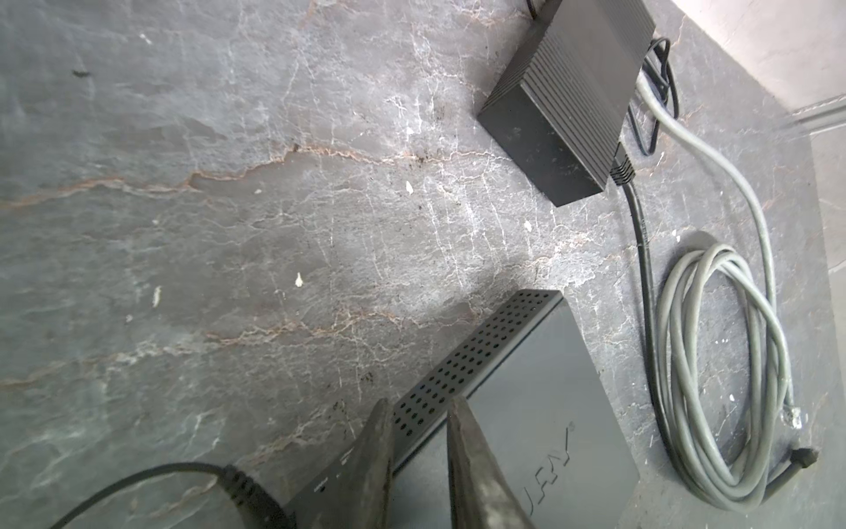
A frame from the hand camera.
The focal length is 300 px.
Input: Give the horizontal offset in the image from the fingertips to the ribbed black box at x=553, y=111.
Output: 6.0 centimetres to the right, roughly.
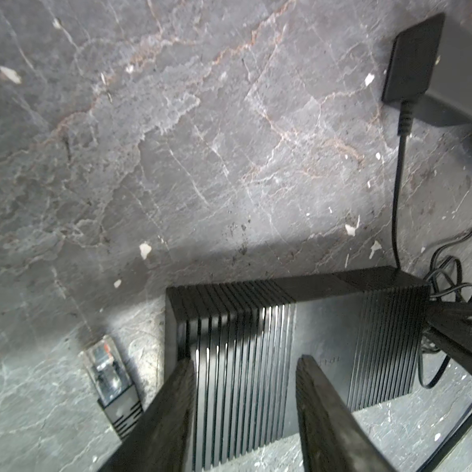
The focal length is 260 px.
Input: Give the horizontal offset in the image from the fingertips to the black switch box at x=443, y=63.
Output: 9.6 centimetres to the right, roughly.
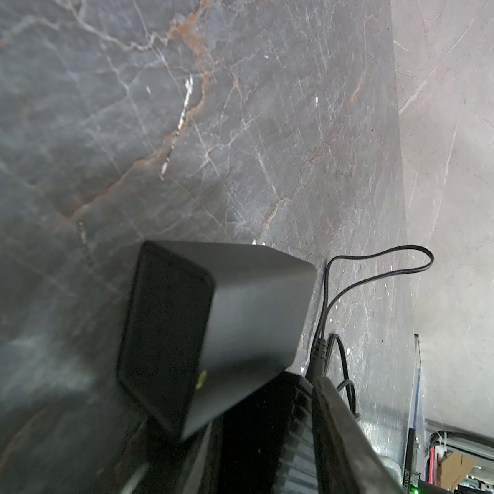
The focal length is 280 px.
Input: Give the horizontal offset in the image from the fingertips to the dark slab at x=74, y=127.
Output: 4.2 centimetres to the left, roughly.
